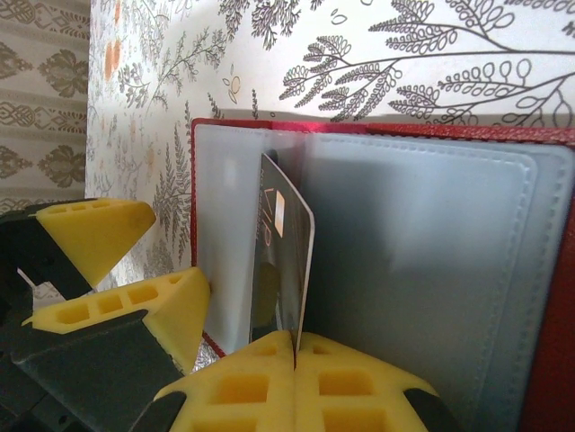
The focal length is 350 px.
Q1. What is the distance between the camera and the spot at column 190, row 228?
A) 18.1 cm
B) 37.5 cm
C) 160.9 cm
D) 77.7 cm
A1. A

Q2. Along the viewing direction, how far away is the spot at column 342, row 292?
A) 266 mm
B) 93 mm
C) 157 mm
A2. B

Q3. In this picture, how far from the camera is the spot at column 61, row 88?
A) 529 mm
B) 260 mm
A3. A

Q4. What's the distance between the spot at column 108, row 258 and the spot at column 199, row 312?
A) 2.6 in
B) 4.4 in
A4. B

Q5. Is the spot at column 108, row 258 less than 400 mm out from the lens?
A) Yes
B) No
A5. A

